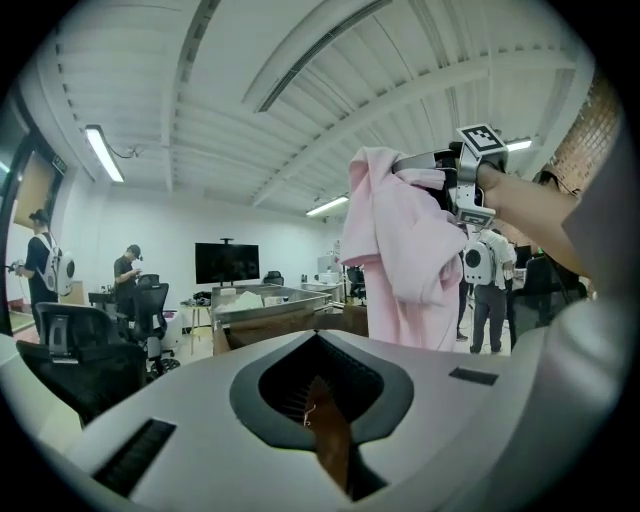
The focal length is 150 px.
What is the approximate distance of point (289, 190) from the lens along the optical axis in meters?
3.146

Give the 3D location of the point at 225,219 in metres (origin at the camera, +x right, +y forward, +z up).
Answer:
(-1.933, 2.893, 0.692)

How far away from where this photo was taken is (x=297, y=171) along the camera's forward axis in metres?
2.205

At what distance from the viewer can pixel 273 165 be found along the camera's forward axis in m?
2.265

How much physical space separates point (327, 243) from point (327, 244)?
3.5 centimetres

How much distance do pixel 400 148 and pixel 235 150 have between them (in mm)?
2487

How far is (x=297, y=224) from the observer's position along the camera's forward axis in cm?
426.0

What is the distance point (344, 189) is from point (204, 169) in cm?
284.0

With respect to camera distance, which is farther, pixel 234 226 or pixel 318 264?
pixel 318 264

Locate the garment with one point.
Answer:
[400,250]

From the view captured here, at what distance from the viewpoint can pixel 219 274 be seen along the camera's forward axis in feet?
7.798

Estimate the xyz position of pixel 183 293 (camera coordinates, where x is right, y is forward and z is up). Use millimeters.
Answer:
(-2421, 2169, -763)

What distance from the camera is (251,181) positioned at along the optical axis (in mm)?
2643

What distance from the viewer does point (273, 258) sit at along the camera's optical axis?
361.6 centimetres

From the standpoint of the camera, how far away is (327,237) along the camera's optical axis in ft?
16.688

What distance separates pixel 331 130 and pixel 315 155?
0.399 m

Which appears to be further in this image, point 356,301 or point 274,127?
point 356,301

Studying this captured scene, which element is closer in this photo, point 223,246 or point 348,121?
point 348,121
